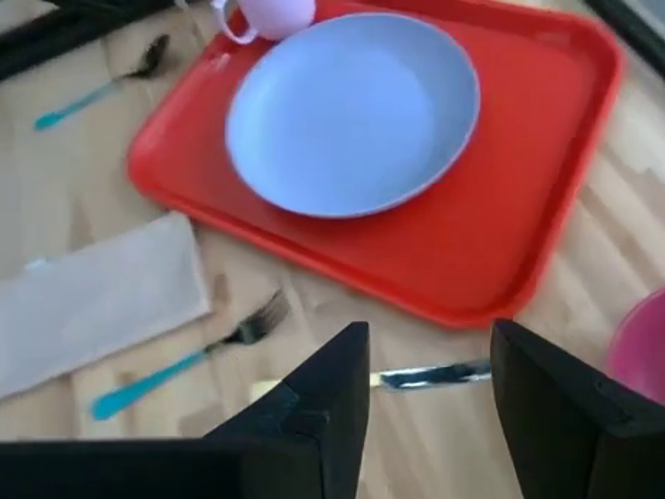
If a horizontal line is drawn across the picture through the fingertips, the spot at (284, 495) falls below it.
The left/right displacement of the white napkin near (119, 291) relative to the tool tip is 268 millimetres to the left.
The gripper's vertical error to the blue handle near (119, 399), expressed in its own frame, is 203 millimetres down.
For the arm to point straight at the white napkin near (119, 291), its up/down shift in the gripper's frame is 131 millimetres down.
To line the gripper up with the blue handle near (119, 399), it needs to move 245 millimetres to the left.
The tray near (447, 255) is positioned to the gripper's right.
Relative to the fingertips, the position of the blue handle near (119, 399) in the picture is lower.
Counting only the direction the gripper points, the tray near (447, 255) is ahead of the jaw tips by 289 millimetres.
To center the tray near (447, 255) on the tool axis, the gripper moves 45 millimetres to the right and 85 millimetres down.
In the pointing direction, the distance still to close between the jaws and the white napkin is 311 millimetres.
